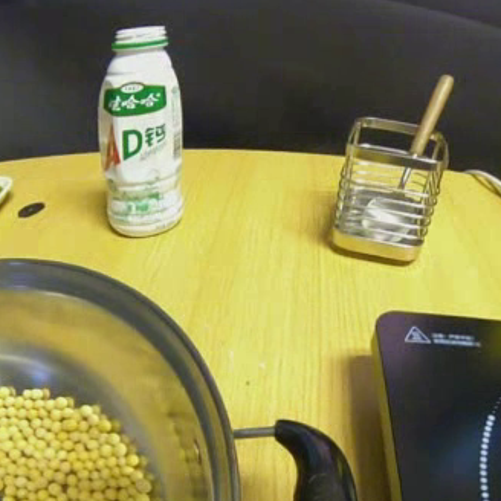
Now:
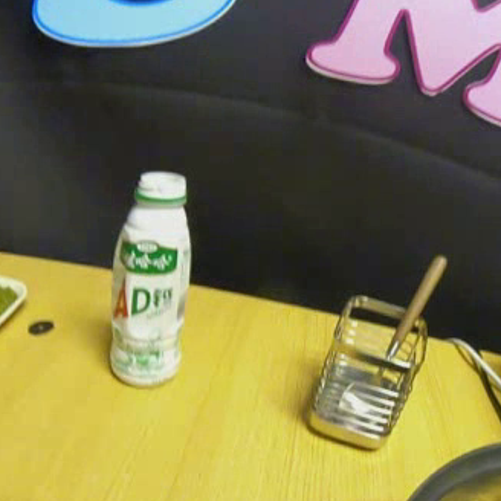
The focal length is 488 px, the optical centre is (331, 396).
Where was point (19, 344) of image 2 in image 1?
[9, 227]
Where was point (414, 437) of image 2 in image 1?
[449, 254]
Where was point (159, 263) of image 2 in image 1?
[147, 102]
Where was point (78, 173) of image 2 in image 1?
[50, 71]
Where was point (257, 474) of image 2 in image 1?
[284, 300]
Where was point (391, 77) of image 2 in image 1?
out of view
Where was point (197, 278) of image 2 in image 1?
[190, 149]
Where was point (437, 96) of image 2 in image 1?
out of view
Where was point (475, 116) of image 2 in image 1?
out of view
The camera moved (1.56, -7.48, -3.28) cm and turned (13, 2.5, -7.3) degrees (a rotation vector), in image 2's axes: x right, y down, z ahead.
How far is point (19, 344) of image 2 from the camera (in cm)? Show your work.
Same point in image 1: (9, 227)
Lens distortion: too large to triangulate
Depth by eye ~ 42.3 cm
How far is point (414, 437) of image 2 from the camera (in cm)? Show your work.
Same point in image 1: (449, 254)
Lens distortion: too large to triangulate
Depth by eye ~ 47.2 cm
